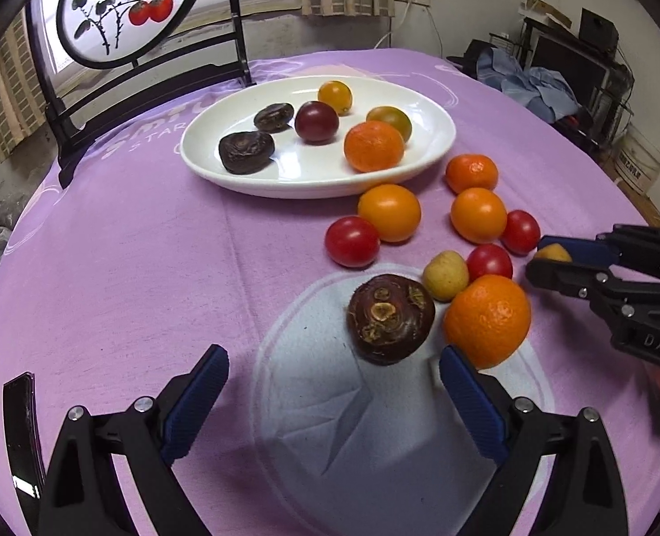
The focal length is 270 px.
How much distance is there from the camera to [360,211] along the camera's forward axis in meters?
0.157

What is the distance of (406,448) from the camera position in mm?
100

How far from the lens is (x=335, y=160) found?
8.33 inches

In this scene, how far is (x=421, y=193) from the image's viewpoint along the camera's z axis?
0.197 metres

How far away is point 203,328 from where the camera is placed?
0.136 metres

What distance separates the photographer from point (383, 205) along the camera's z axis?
15.1 cm

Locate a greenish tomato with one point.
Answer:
(389, 120)

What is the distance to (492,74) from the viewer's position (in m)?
0.732

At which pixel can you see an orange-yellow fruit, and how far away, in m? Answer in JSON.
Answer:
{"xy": [389, 212], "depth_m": 0.151}

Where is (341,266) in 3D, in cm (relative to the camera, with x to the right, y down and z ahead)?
(0.7, -0.1, 15.8)

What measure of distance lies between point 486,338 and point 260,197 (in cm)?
17.1

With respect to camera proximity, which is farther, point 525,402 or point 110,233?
point 110,233

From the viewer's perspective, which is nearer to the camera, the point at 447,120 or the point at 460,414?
the point at 460,414

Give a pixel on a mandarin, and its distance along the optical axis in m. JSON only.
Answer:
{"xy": [471, 173], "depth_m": 0.174}

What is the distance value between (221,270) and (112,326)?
0.088 metres

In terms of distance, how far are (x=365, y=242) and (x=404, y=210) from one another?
3.3 cm

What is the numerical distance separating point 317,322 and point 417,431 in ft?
0.244

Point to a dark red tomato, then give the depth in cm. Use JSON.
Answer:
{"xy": [316, 121], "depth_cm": 20.7}

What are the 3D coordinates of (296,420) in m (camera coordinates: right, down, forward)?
(-0.016, 0.069, 0.110)

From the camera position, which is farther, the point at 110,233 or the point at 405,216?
the point at 110,233

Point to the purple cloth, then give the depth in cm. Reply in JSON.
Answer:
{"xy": [115, 270], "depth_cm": 15.9}

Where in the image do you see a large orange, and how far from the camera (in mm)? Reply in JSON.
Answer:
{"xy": [487, 321], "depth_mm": 96}

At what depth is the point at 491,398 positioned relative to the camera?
0.230ft
